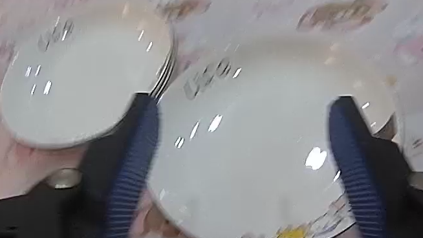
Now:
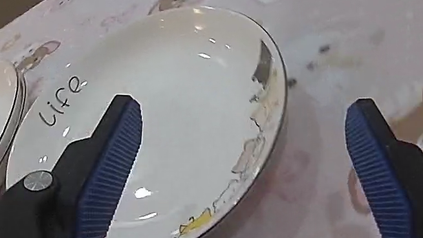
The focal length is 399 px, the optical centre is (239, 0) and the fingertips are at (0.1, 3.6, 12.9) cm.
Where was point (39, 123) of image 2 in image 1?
[182, 92]
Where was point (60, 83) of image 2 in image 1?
[210, 59]
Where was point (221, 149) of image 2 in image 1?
[324, 182]
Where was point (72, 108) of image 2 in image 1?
[212, 91]
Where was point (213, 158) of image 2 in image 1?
[317, 186]
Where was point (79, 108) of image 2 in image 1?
[220, 89]
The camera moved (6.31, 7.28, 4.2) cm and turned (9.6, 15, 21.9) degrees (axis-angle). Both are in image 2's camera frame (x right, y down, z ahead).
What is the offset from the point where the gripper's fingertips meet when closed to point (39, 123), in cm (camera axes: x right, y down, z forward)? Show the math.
In image 1: (182, 92)
Lens distortion: too large to triangulate
Estimated depth ≈ 26.6 cm
Right of the camera ≈ -15.2 cm
Down from the camera ≈ 9.4 cm
From the fingertips = (right, down, depth) - fingertips = (-15.2, 9.4, 26.6) - (0.1, 3.6, 12.9) = (-15.3, 5.8, 13.7) cm
If I closed now, would that point be between the fingertips? no
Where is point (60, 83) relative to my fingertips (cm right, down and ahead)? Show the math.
In image 1: (210, 59)
Lens distortion: too large to triangulate
Estimated depth ≈ 29.1 cm
Right of the camera ≈ -14.3 cm
Down from the camera ≈ 6.7 cm
From the fingertips = (right, down, depth) - fingertips = (-14.3, 6.7, 29.1) - (0.1, 3.6, 12.9) = (-14.4, 3.1, 16.2) cm
If I closed now, would that point be between the fingertips? no
